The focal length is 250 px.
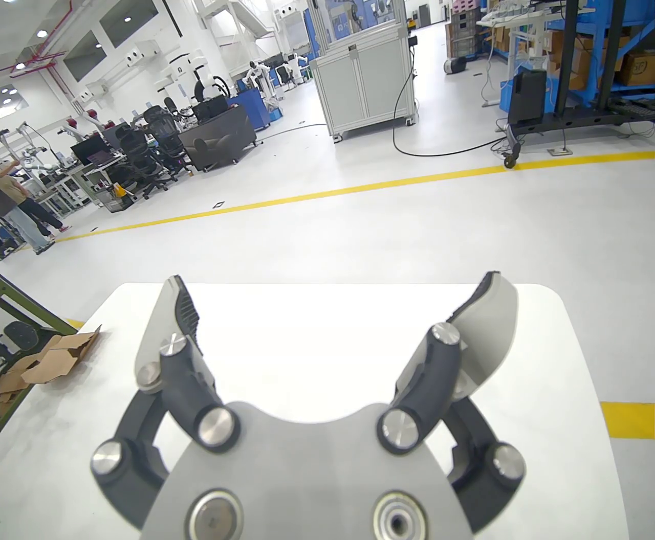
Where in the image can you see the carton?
(55,355)

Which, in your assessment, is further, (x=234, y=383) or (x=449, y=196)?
(x=449, y=196)

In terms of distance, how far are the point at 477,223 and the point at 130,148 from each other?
4425mm

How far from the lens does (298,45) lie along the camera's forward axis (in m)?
5.729

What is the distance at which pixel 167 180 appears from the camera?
11.574ft

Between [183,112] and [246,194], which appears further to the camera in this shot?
[183,112]

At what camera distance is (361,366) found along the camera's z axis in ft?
1.078

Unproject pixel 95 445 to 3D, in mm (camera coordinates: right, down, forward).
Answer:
(-367, 306, 361)

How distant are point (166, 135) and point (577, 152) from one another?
4.443 metres

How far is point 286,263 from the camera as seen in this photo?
1.556m

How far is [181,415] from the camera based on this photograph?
60 millimetres

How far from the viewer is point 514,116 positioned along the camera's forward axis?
1546 mm

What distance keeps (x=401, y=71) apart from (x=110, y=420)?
2727 mm

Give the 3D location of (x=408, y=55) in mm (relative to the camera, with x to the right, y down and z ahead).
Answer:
(743, -1710, 1944)

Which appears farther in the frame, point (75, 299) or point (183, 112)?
point (183, 112)

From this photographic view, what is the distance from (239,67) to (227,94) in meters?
3.887

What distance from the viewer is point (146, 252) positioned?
2.356 m

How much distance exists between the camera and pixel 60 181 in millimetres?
4099
